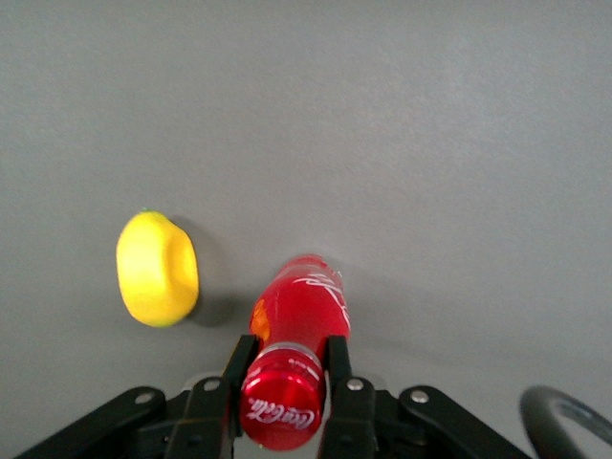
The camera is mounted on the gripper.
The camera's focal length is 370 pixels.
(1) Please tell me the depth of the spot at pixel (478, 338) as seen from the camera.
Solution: 28 cm
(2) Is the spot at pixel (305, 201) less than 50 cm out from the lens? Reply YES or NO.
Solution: YES
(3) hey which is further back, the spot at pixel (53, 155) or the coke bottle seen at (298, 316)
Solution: The spot at pixel (53, 155)
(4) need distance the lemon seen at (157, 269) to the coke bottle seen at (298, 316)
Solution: 13 cm
